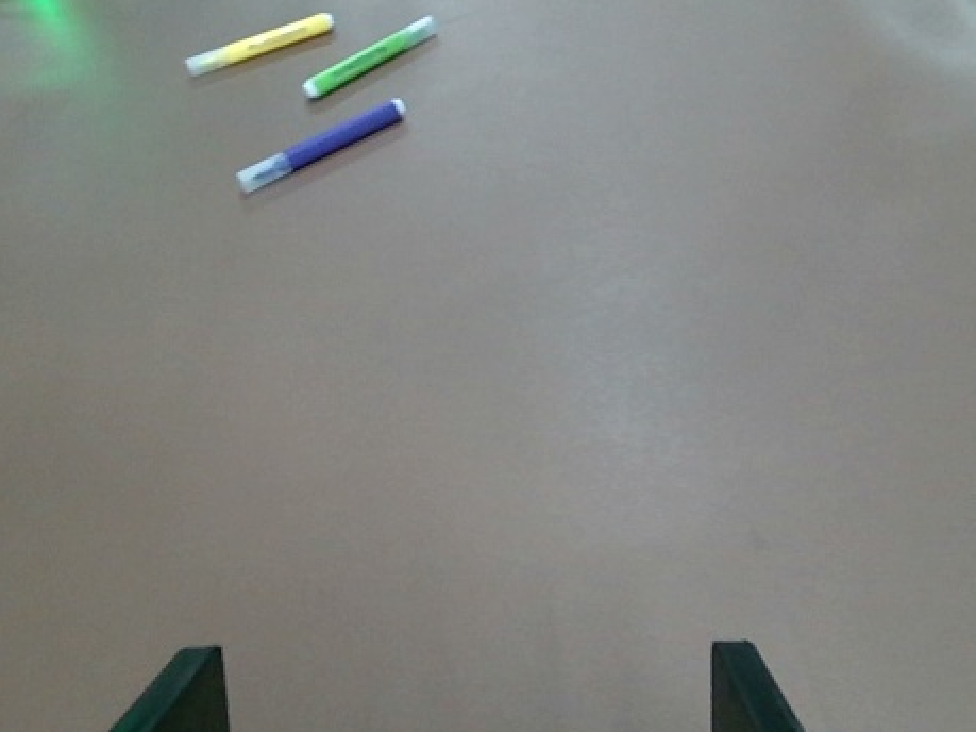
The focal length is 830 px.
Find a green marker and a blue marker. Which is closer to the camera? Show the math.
Green marker: at (398, 43), depth ≈ 68.3 cm
Blue marker: at (388, 113), depth ≈ 60.5 cm
Comparison: 60.5 < 68.3
Answer: blue marker
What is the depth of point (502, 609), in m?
0.339
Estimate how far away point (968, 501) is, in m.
0.345
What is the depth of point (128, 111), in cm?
68.7
